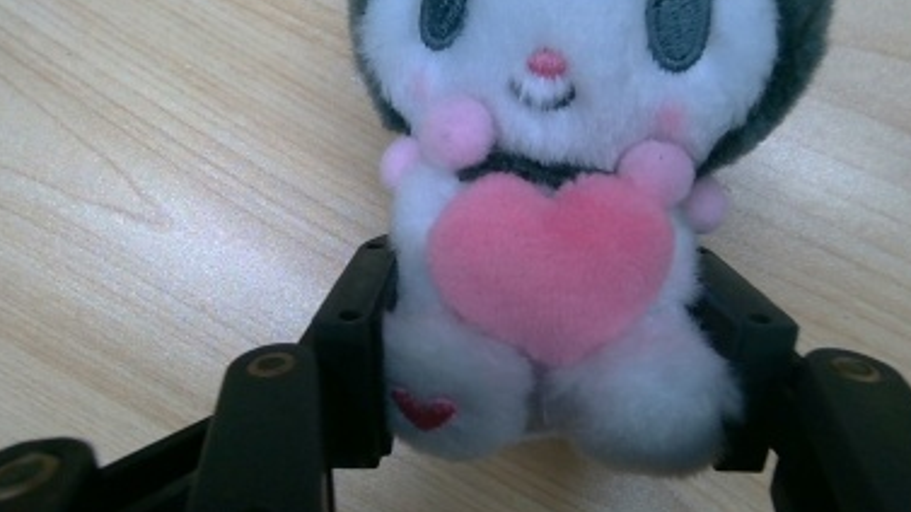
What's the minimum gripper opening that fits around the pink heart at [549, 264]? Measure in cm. 2.7cm
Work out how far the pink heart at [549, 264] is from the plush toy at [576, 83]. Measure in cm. 2.1cm
